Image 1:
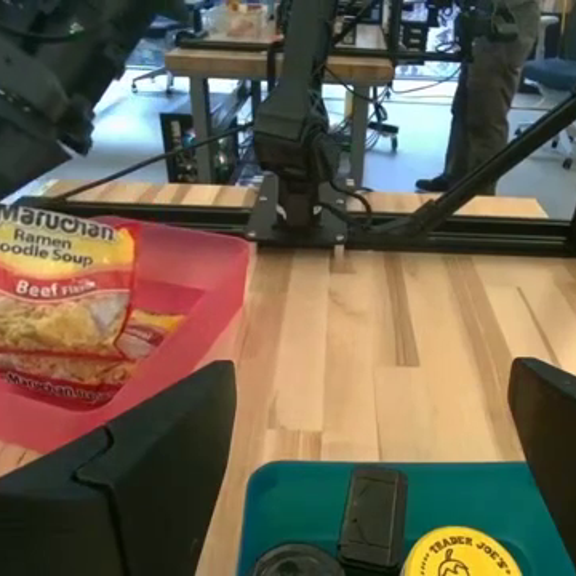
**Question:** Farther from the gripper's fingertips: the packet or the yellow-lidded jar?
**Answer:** packet

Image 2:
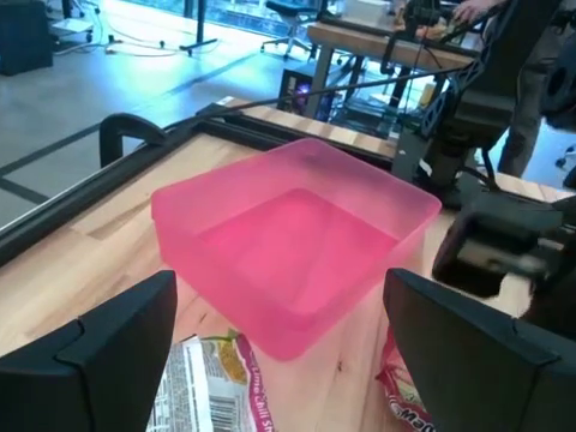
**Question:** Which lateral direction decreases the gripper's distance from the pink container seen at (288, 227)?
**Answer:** right

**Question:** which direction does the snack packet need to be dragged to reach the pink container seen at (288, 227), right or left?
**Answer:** left

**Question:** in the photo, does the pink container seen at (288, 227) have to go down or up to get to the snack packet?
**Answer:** down

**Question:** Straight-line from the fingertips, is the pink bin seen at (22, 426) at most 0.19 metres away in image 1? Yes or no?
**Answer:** no

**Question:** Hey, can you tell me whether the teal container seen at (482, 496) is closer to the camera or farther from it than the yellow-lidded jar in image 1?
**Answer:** farther

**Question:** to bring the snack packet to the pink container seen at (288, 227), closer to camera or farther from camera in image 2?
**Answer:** farther

